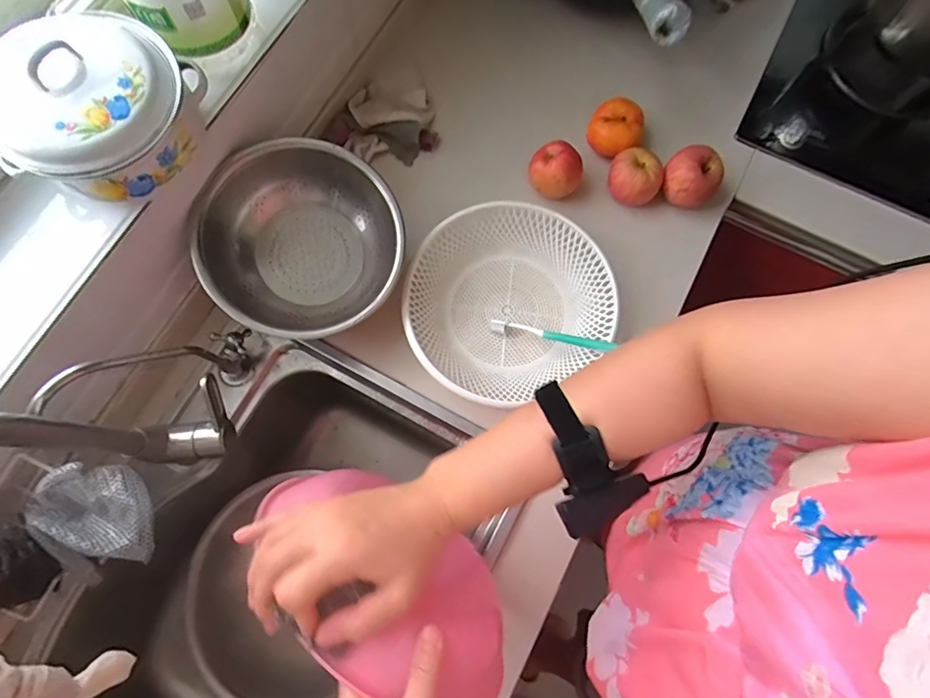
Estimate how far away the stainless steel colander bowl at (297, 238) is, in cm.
57.8
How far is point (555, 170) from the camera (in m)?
0.624
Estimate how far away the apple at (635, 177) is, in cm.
66.4
